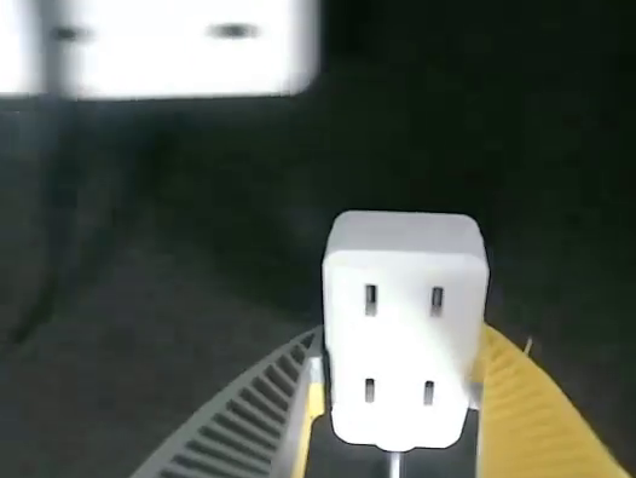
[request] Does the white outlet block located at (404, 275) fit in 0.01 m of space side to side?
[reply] No
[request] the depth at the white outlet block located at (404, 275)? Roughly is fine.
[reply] Roughly 10 cm
